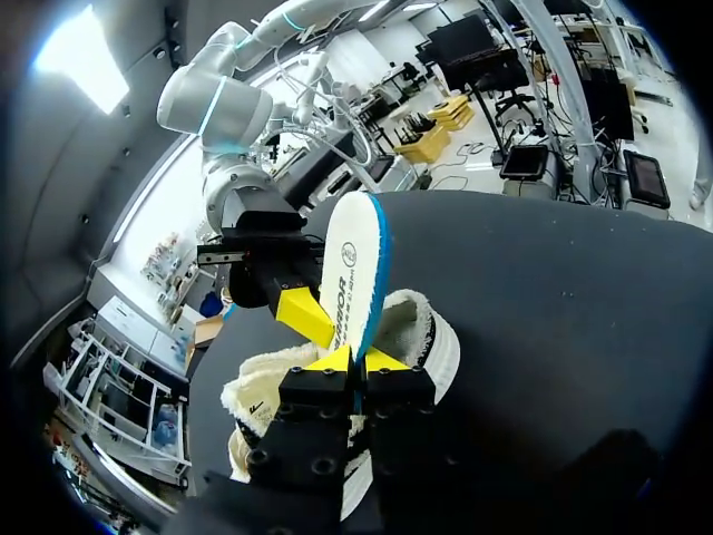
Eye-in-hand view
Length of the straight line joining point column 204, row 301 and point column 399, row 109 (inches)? 168.2 in
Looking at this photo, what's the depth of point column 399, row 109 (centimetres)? 248.6 cm
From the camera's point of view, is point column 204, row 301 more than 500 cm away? No
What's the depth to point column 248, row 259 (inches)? 6.8 in
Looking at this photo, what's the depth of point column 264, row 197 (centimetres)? 21.8 cm
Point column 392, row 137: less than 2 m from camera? No
